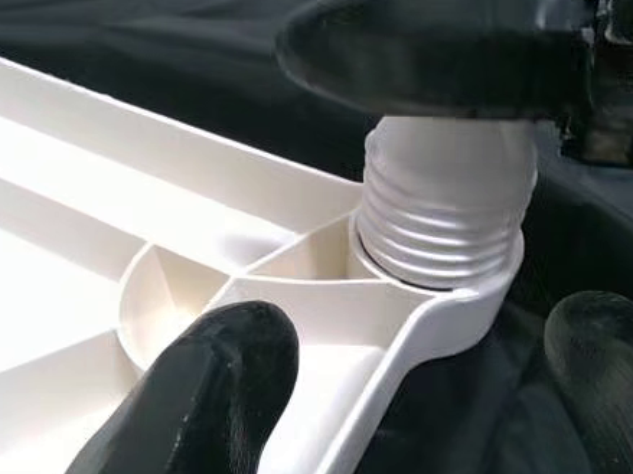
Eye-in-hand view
**Question:** Give me the depth of the spot at pixel (581, 435).
**Answer:** 8.3 cm.

**Question:** Is the spot at pixel (237, 337) or the spot at pixel (312, 20) the nearer one?
**Answer:** The spot at pixel (237, 337).

**Question:** What depth does the camera see the spot at pixel (127, 182) at?
**Answer:** 24.4 cm.

**Question:** Please determine how far apart the spot at pixel (312, 20) and the spot at pixel (431, 309) are.
**Answer:** 8.5 cm.

**Question:** How far off is the spot at pixel (431, 309) from whoever took this picture?
**Answer:** 16.7 cm.

**Question:** As seen in the photo, which lies farther from the camera: the spot at pixel (56, 445) or the spot at pixel (439, 68)?
**Answer:** The spot at pixel (56, 445).

**Question:** Measure the spot at pixel (237, 337) to the spot at pixel (439, 68), straight line.
**Answer:** 6.8 cm.

